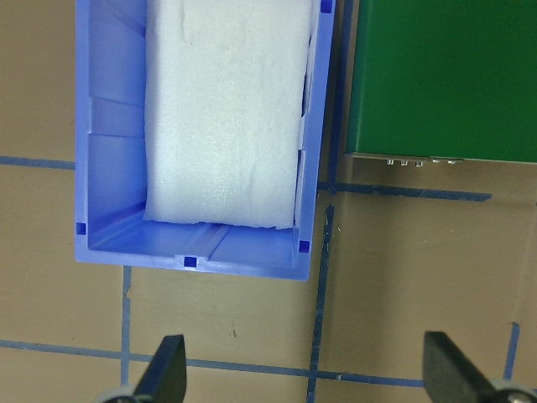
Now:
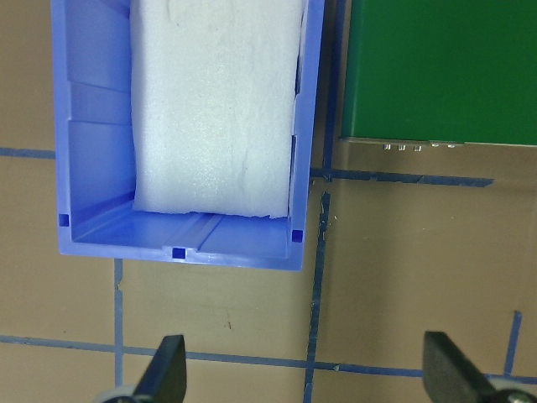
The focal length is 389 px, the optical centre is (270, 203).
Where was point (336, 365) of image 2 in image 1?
[339, 374]
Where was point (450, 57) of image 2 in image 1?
[451, 78]
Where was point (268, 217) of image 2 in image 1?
[274, 228]
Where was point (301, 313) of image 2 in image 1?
[305, 322]
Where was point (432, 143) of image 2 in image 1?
[433, 160]
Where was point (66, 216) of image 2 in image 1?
[83, 224]
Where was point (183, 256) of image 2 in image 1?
[194, 264]
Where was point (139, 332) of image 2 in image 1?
[146, 339]
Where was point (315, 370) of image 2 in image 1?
[318, 379]
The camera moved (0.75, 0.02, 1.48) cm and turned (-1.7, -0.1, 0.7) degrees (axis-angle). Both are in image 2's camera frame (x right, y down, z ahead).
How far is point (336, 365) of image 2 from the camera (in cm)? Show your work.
Same point in image 1: (339, 374)
Lens distortion: small
Without the rotation = (339, 374) rotated by (1.7, 0.1, -0.7) degrees = (341, 360)
Shift in x = 341 - 336 = 5 px, too small to triangulate
Estimated depth ≈ 47.8 cm
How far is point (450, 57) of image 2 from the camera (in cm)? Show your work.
Same point in image 1: (451, 78)
Lens distortion: small
Without the rotation = (451, 78) rotated by (1.7, 0.1, -0.7) degrees = (452, 63)
Shift in y = 63 - 57 = 6 px, too small to triangulate
Estimated depth ≈ 34.4 cm
